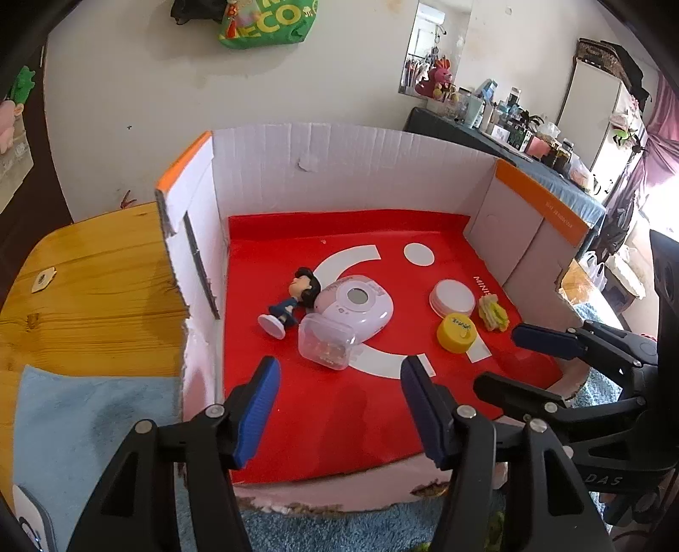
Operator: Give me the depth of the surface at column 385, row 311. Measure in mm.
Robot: 171
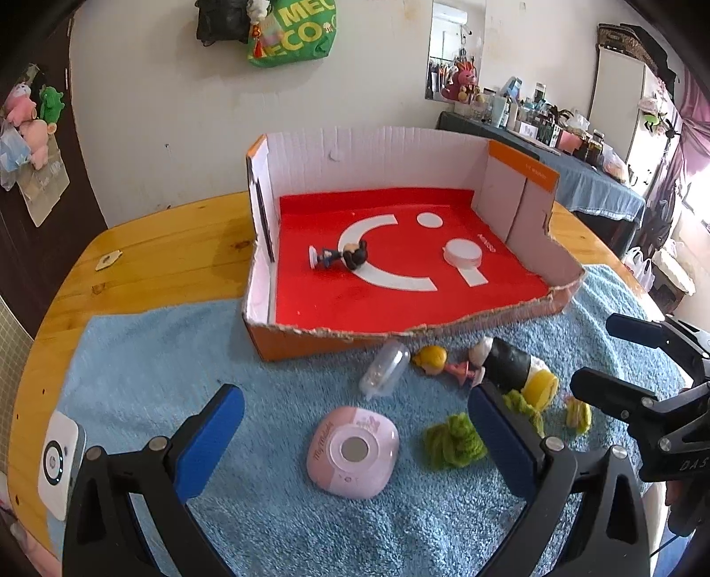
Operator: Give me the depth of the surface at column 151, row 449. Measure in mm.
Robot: 56
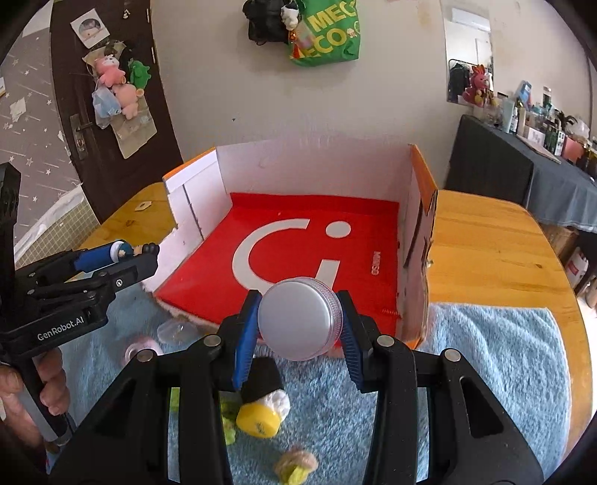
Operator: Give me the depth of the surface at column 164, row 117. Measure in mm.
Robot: 1275
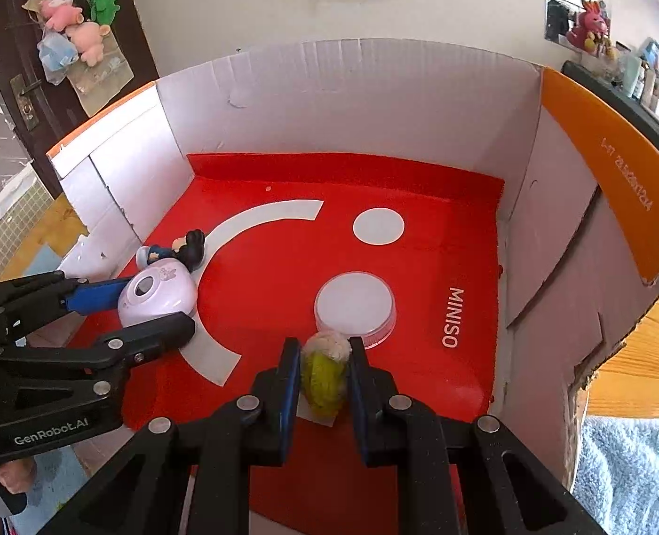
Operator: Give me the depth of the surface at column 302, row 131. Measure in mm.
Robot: 185
